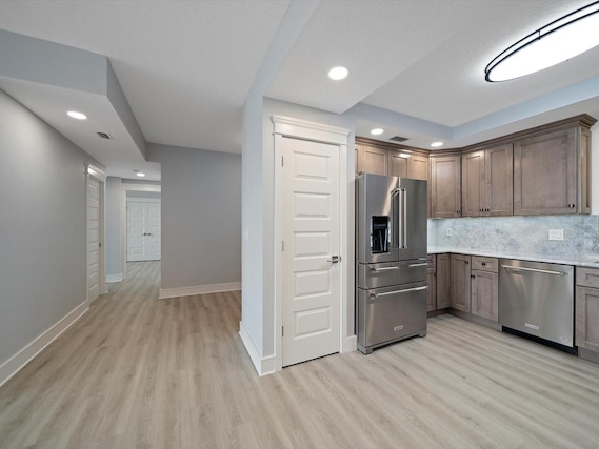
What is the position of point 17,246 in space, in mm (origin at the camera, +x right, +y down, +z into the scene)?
(-2554, 201, 2259)

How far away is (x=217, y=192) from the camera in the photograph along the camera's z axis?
16.0ft

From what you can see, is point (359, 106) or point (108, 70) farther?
point (359, 106)

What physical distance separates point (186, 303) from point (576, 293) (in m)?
5.02

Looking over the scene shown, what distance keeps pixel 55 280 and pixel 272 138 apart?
10.1 feet

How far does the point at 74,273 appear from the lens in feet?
11.4

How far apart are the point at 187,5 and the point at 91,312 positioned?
13.8 feet

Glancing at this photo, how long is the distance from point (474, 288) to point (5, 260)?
5.02 m

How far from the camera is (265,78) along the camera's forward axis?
2.08 metres

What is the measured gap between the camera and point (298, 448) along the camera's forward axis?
1.45 m

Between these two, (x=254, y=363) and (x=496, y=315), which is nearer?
(x=254, y=363)

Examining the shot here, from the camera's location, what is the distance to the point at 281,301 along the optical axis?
7.51 feet

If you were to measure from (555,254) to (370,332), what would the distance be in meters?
2.56

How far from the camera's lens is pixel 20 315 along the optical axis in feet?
7.55

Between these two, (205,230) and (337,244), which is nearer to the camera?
(337,244)

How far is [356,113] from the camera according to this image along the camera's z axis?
2.73m

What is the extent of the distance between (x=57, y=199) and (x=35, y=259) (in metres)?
0.81

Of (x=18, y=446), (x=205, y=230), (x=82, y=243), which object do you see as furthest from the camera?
(x=205, y=230)

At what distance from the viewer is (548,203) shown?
290 cm

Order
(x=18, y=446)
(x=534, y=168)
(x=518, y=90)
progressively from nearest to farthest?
(x=18, y=446) → (x=518, y=90) → (x=534, y=168)

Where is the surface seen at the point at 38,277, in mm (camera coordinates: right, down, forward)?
(-2722, 550, 2601)

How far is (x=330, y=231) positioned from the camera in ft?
8.33

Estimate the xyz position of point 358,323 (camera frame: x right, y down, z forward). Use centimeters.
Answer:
(63, 105, 264)
